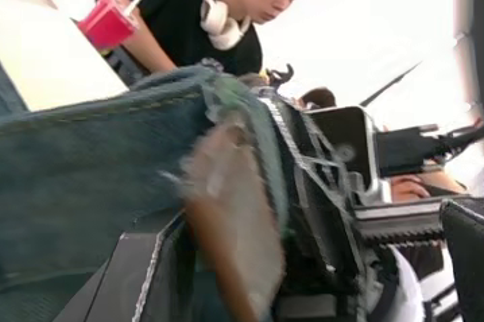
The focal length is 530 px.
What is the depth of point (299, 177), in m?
0.128
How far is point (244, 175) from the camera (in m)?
0.098
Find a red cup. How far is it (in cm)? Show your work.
Position in the image: (108, 27)
Opposite edges: (93, 9), (121, 41)
Apparent size = sqrt((121 - 93)^2 + (41 - 9)^2) = 43 px
True size ≈ 6.9 cm
Depth = focal length * true size / apparent size = 530 * 6.9 / 43 = 85.0 cm
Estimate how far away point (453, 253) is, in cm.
9.7
